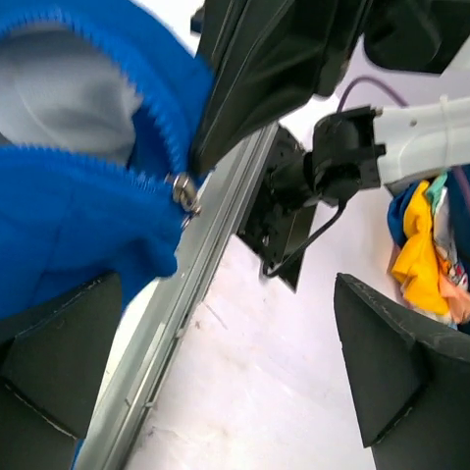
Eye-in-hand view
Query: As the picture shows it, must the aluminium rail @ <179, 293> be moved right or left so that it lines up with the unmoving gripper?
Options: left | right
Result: right
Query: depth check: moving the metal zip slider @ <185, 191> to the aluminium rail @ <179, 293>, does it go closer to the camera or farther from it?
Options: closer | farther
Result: farther
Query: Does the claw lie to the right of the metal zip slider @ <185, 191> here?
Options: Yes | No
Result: Yes
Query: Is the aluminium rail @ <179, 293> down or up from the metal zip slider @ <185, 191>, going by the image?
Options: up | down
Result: down
